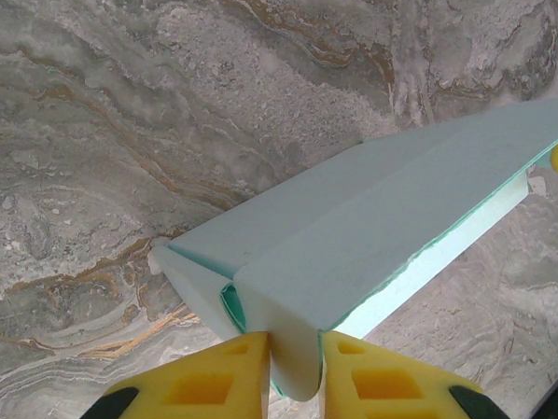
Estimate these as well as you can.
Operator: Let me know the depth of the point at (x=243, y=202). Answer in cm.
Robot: 21.2 cm
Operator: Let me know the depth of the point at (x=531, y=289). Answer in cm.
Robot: 35.1 cm
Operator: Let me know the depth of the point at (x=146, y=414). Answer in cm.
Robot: 5.7 cm
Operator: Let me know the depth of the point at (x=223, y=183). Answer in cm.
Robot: 20.7 cm
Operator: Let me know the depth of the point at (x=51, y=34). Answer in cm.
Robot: 17.0 cm
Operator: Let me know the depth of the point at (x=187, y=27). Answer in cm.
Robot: 19.9 cm
